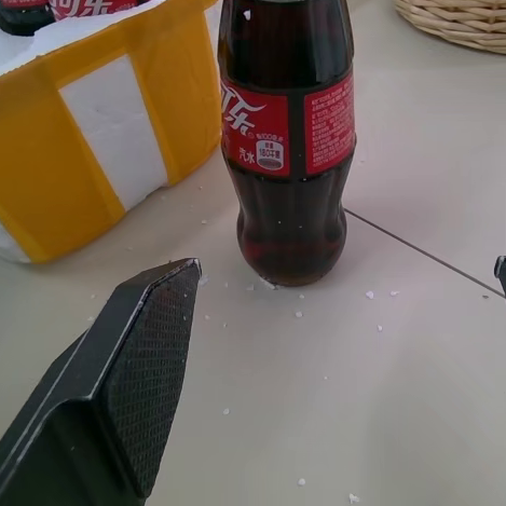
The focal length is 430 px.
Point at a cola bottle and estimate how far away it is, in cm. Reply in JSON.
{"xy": [284, 37], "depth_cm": 13.7}
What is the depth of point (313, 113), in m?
0.153
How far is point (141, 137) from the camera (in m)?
0.229
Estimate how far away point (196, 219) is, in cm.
26.1
